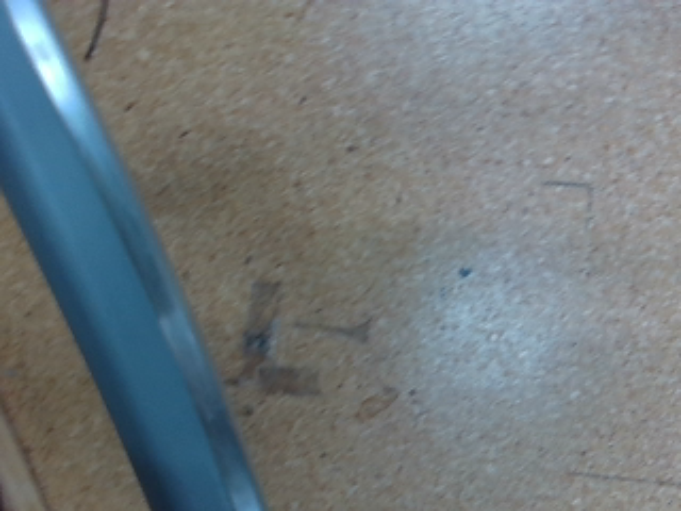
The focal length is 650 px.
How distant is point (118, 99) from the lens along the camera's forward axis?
233 mm

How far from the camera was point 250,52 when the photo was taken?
226mm

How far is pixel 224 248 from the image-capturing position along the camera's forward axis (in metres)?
0.241

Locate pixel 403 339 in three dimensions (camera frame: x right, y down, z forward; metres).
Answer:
(0.019, 0.032, 0.241)

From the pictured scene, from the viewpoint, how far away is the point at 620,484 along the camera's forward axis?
0.800 feet

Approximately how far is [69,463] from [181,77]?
0.527 feet

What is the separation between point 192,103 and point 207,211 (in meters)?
0.039

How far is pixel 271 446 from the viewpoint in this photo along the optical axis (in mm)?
255

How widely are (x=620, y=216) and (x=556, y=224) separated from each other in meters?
0.021

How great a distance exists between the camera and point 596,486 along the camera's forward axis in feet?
0.803

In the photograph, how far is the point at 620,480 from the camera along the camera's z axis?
24.3cm

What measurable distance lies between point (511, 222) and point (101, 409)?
17.4cm

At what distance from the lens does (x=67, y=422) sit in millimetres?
262

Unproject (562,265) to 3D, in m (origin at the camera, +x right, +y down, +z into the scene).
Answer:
(0.074, 0.004, 0.230)

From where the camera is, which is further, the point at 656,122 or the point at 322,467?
the point at 322,467

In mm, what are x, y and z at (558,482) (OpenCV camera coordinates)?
(78, 86, 246)

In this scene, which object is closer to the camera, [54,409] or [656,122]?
[656,122]

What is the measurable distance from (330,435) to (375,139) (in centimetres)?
11.4

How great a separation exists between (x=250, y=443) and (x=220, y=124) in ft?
0.403

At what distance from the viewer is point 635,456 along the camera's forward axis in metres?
0.241
